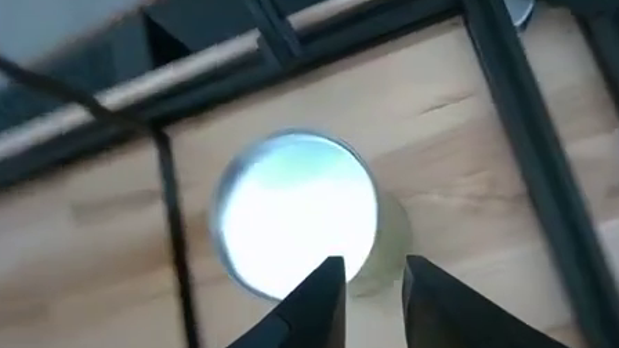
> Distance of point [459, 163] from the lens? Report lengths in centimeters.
I'd estimate 25.4 cm.
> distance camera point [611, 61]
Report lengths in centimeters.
Maybe 22.2 cm.
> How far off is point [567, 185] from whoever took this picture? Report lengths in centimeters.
Estimated at 21.8 cm.
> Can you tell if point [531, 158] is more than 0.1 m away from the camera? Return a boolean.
true
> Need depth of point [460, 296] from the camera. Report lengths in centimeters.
That's 7.9 cm.
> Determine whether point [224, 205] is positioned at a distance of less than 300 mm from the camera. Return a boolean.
true
